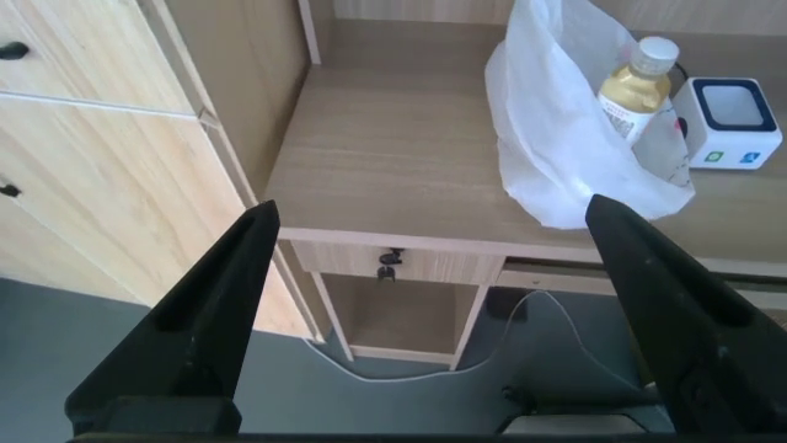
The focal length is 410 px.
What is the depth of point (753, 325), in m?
0.079
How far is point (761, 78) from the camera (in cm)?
63.2
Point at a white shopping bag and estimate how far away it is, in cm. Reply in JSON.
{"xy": [569, 160], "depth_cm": 43.9}
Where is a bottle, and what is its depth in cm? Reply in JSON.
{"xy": [635, 90], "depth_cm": 41.1}
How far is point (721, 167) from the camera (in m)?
0.519
